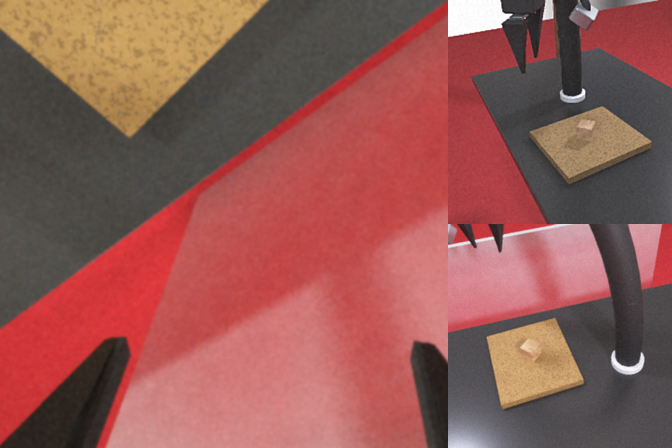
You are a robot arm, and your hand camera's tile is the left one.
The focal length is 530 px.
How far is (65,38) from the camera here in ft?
1.239

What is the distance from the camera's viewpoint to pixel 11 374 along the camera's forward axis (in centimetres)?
217.5

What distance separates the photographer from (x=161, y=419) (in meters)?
0.852

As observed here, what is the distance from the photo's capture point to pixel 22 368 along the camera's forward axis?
7.031 feet

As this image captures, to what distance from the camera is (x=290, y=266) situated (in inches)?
34.74

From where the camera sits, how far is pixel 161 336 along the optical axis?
1.064 m

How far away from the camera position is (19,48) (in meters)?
0.411

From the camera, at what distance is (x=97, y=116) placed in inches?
17.06
